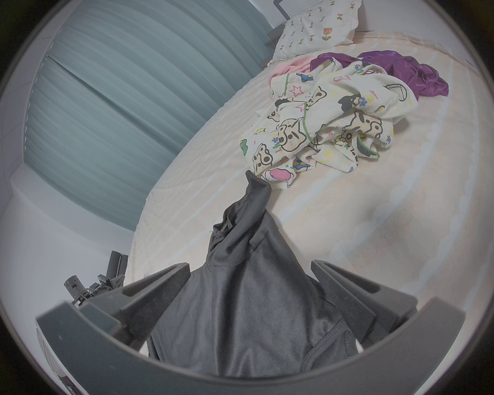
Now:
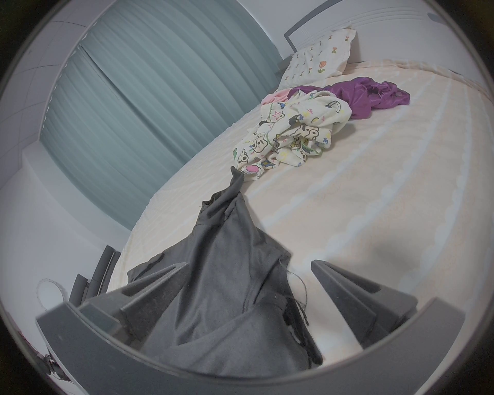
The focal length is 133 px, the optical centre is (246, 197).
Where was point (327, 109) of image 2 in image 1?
[392, 95]
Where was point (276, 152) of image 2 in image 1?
[314, 149]
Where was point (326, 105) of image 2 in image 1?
[385, 87]
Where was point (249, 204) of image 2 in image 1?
[286, 233]
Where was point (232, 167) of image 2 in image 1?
[248, 172]
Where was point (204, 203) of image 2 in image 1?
[215, 227]
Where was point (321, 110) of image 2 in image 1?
[386, 96]
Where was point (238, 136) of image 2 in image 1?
[237, 118]
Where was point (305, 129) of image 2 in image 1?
[364, 120]
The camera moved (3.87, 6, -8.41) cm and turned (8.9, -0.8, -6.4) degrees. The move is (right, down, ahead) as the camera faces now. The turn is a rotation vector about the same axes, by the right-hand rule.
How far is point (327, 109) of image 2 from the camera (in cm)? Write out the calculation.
Match in image 1: (392, 95)
Lens distortion: too large to triangulate
Depth by eye ≈ 16.8 cm
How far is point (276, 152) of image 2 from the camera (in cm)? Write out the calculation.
Match in image 1: (314, 149)
Lens distortion: too large to triangulate
Depth by eye ≈ 24.7 cm
